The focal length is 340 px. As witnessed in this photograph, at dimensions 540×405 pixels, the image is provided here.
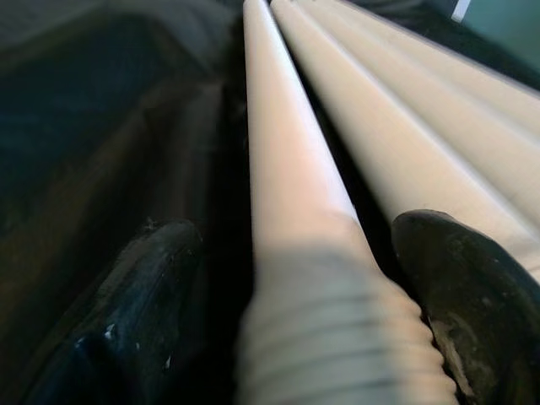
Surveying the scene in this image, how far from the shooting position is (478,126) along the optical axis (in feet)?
0.468

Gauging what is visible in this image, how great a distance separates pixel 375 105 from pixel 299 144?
0.157 ft

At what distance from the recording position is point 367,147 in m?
0.141

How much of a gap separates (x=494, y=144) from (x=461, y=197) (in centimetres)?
4.2

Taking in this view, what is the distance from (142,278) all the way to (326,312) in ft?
0.132

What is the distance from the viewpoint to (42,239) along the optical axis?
0.111 m

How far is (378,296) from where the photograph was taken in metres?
0.073

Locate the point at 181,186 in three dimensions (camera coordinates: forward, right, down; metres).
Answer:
(0.142, -0.038, -0.006)

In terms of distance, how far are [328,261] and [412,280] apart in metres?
0.026

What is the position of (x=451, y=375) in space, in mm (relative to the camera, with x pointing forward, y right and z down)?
(71, 38, 37)

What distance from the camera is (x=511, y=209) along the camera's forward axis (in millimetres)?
106

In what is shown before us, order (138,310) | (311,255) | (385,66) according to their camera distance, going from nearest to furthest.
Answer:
(138,310), (311,255), (385,66)

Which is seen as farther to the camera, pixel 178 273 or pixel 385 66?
pixel 385 66

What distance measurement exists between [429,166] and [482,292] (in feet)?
0.213

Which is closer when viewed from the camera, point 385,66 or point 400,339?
point 400,339

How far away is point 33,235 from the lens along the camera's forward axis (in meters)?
0.112

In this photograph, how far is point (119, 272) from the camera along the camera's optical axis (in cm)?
6.6

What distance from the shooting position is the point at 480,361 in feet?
0.214

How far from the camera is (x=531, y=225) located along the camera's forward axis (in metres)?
0.103

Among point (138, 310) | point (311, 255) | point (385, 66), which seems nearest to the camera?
point (138, 310)

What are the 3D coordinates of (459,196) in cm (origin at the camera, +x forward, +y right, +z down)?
(11.0, 6.2, -0.1)
